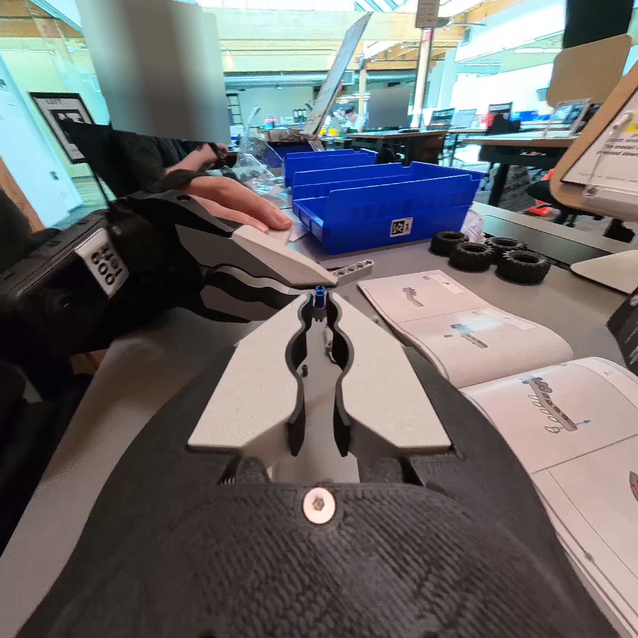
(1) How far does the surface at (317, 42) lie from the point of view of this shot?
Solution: 492.8 cm.
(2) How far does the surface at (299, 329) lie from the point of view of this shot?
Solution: 10.3 cm.
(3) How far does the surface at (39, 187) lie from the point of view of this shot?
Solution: 341.4 cm.
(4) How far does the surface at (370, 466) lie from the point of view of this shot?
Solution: 7.3 cm.
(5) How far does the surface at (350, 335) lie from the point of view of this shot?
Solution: 10.0 cm.
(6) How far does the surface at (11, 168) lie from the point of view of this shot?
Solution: 306.7 cm.
